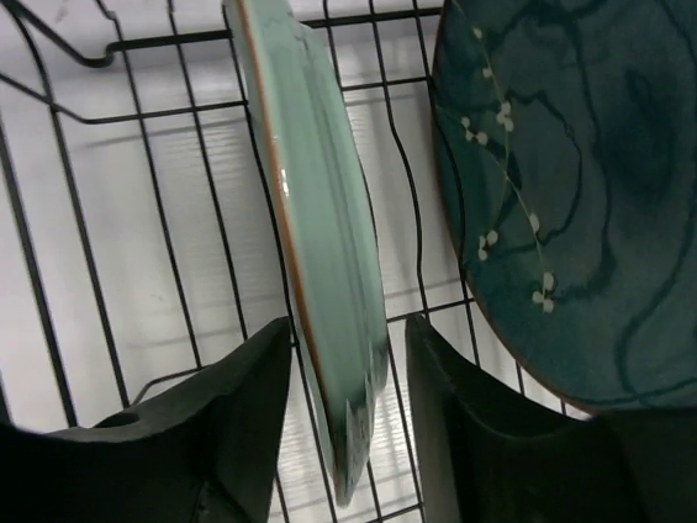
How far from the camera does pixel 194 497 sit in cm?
6.3

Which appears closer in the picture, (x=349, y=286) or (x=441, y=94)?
(x=349, y=286)

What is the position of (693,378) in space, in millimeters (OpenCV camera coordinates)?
(108, 36, 147)

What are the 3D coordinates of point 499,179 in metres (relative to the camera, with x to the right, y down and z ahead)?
(0.078, -0.042, 0.249)

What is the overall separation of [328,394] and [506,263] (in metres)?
0.18

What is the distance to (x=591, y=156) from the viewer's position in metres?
0.18

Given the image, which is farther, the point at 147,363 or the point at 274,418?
the point at 147,363

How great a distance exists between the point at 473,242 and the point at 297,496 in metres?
0.18

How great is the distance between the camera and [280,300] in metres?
0.28

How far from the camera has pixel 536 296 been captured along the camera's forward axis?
0.23 m

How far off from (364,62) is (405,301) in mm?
142

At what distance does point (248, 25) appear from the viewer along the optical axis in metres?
0.09

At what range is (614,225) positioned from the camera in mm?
177

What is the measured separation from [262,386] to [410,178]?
0.693 ft

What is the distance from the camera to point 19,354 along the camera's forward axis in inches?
9.81

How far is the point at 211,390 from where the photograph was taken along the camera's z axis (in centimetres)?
8.9

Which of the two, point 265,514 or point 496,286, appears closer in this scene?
point 265,514

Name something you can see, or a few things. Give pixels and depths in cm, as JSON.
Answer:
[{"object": "white blossom sprig", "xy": [534, 223], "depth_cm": 23.0}, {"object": "pale teal-green round plate", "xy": [326, 248], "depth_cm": 9.5}]
